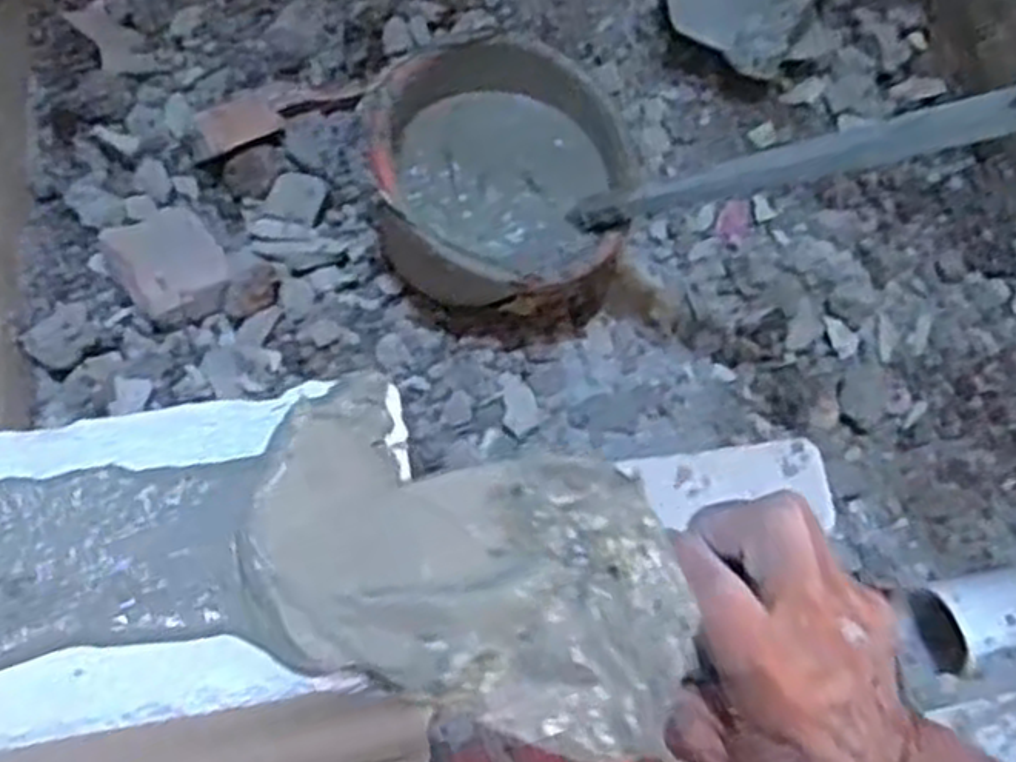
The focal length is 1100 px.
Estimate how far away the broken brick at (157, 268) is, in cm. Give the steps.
Edges: (118, 285), (224, 247)
Actual span ≈ 10.8 cm
Span in pixels = √((224 − 118)² + (285 − 247)²) = 113 px
Depth = focal length × actual span ÷ span in pixels = 1100 × 10.8 ÷ 113 = 105.1 cm
